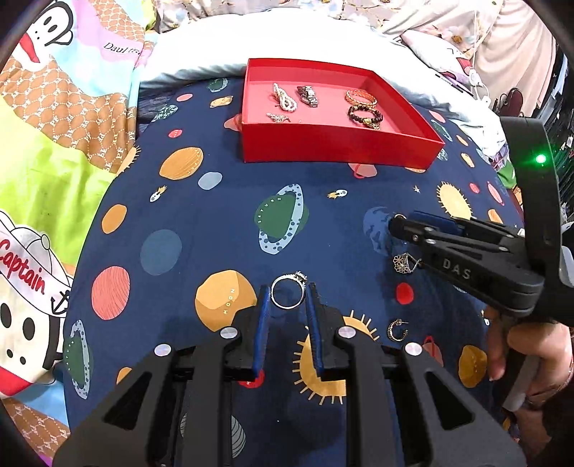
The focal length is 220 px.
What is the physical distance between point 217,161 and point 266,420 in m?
0.239

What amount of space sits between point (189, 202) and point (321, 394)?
194 mm

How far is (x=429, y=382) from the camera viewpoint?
50mm

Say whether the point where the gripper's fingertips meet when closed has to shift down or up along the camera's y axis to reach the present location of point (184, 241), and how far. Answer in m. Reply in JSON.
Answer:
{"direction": "up", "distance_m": 0.028}

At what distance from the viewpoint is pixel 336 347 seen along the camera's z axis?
74 millimetres

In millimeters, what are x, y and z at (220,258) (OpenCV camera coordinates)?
(-52, 19, 167)

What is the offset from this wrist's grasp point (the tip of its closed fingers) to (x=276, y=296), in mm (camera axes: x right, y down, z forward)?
(-7, 11, 26)

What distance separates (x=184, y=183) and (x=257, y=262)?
11.2 cm

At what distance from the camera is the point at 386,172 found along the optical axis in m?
0.233

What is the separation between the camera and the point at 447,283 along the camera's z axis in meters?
0.173

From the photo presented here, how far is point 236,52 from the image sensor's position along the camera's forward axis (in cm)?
32.9

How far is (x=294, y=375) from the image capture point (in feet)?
0.424

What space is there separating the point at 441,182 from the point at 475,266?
0.687 ft

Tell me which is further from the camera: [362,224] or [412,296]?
[362,224]

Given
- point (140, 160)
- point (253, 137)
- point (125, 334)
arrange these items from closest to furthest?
point (125, 334) < point (253, 137) < point (140, 160)

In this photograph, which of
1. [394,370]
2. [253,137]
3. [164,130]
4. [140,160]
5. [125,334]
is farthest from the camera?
[164,130]

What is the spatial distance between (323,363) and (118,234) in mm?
205

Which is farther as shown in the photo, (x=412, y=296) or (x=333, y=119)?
(x=333, y=119)

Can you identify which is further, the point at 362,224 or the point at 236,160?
the point at 236,160

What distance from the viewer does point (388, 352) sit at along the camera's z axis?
0.070 metres

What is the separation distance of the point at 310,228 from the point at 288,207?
0.028 metres

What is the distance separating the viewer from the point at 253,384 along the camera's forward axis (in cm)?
12.3

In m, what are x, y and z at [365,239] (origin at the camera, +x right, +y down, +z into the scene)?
(0.069, 0.005, 0.188)

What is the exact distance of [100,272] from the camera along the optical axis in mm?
145

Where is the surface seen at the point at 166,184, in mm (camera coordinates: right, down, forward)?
(-124, -51, 199)

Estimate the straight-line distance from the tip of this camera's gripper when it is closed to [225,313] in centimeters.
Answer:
5.1

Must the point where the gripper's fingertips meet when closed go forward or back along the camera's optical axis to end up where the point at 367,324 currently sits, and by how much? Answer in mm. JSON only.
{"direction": "forward", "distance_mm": 21}
